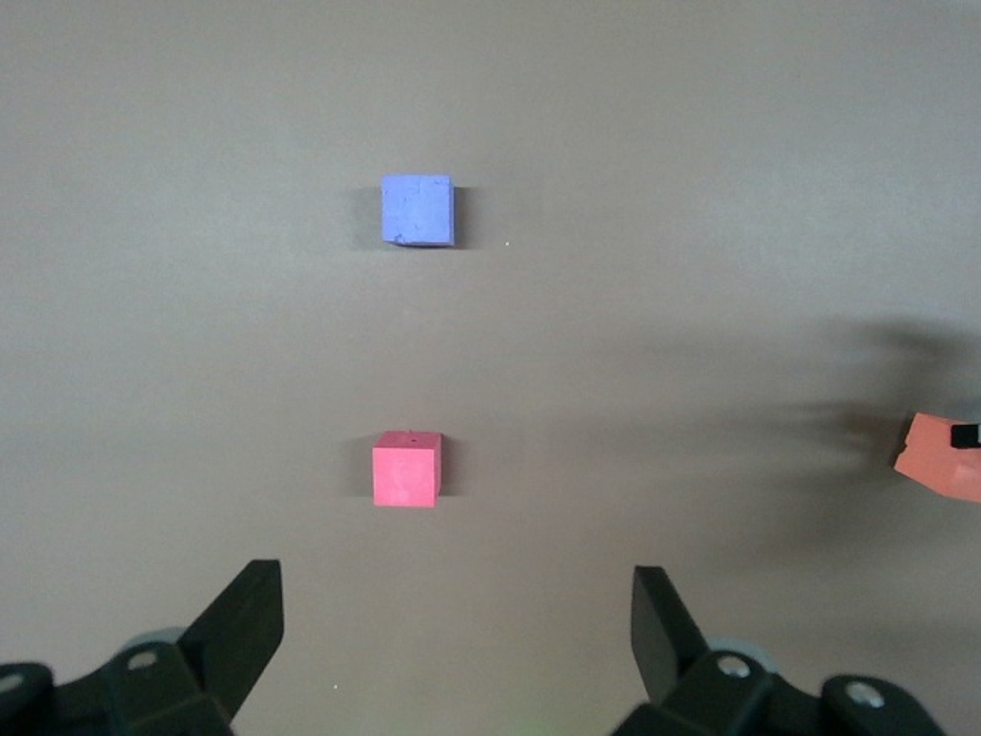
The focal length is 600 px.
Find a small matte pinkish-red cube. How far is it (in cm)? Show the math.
Location: (406, 459)
Opposite edges: (406, 431), (406, 505)
Apparent size = 505 - 431 = 74 px
Actual size: about 7.5 cm
Distance = focal length * actual size / apparent size = 600 * 7.5 / 74 = 60.8 cm
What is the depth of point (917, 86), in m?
0.567
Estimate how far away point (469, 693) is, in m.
0.680
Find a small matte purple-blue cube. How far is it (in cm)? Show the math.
Location: (417, 200)
Opposite edges: (417, 175), (417, 246)
Apparent size = 246 - 175 = 71 px
Actual size: about 6.2 cm
Distance = focal length * actual size / apparent size = 600 * 6.2 / 71 = 52.4 cm
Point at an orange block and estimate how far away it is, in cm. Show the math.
Location: (944, 468)
Opposite edges: (935, 491), (949, 419)
Apparent size = sqrt((949 - 935)^2 + (491 - 419)^2) = 73 px
Actual size: about 7.0 cm
Distance = focal length * actual size / apparent size = 600 * 7.0 / 73 = 57.5 cm
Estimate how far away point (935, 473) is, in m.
0.565
